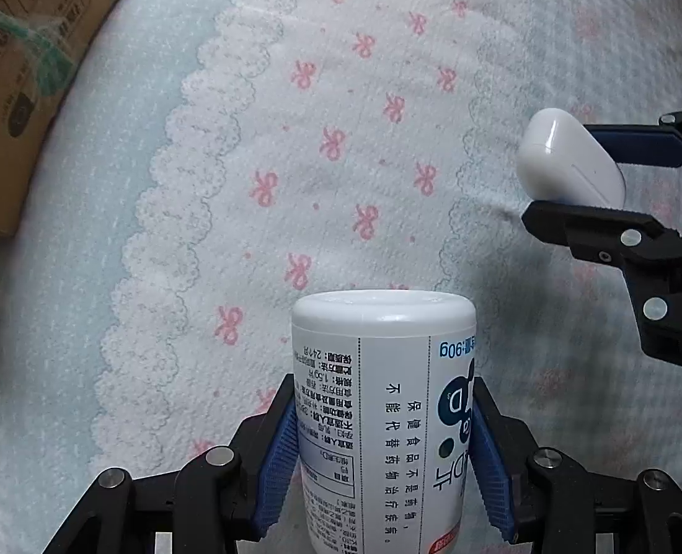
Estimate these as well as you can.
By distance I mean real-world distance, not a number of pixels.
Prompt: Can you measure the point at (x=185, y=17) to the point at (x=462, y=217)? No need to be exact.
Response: 18 centimeters

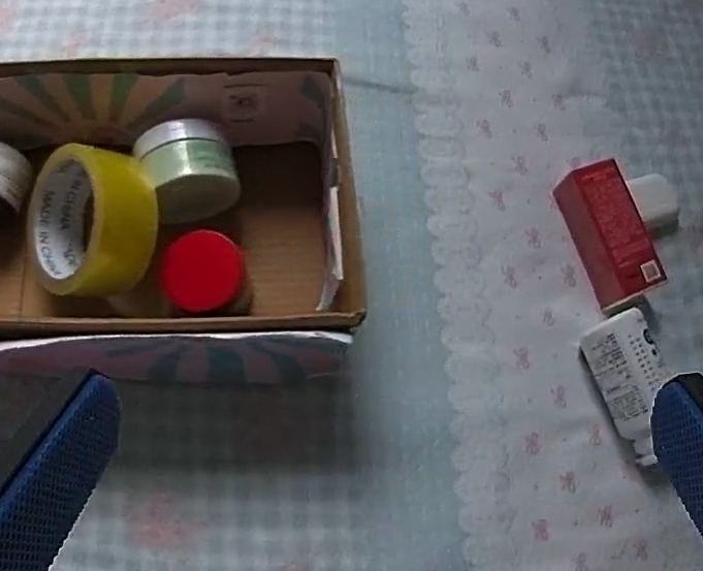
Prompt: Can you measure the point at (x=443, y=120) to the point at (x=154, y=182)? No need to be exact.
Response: 23 centimeters

